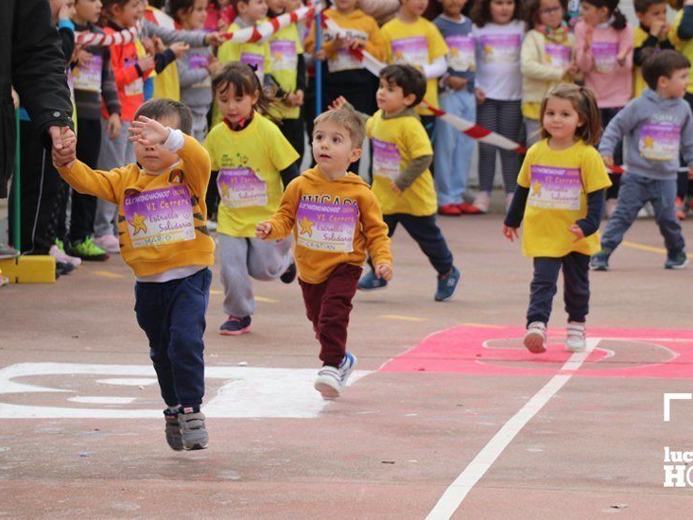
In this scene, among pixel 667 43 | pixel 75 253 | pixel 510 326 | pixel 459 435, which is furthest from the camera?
pixel 667 43

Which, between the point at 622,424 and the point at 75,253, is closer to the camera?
the point at 622,424

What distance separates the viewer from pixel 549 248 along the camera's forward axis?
17715 millimetres

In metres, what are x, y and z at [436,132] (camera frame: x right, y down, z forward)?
(0.91, -1.29, 32.12)

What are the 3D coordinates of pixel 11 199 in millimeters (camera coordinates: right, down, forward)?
(-2446, -446, 23211)

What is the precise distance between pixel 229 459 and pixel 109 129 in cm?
1229

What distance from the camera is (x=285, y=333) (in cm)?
1911

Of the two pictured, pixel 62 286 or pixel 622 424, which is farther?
pixel 62 286

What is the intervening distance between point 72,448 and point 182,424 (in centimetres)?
46

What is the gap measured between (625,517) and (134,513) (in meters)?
1.59

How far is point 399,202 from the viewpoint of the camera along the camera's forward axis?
2223cm

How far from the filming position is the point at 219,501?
1069cm

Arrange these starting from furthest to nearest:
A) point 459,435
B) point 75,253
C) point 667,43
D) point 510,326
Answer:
point 667,43
point 75,253
point 510,326
point 459,435

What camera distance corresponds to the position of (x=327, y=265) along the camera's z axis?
1523 cm

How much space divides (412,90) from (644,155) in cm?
407

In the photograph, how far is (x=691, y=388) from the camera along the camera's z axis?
15.2 m

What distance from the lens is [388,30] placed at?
30765mm

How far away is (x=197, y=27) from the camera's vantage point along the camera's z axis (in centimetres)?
2771

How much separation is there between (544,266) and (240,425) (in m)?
4.61

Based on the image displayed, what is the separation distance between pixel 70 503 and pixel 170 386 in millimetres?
2142

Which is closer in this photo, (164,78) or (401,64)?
(401,64)

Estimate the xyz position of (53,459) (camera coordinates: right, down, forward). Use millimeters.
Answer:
(-1107, 752, 11996)

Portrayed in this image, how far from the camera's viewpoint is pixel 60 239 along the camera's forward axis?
24726 millimetres
